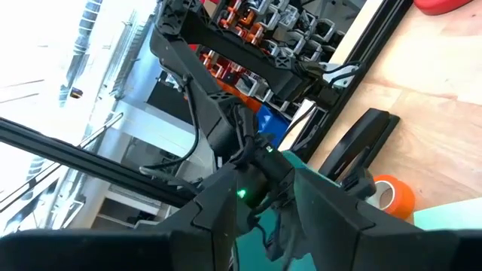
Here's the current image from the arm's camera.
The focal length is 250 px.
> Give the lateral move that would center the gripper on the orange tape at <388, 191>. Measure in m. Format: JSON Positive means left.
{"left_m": -0.193}
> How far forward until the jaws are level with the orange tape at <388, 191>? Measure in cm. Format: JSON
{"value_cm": 19.6}
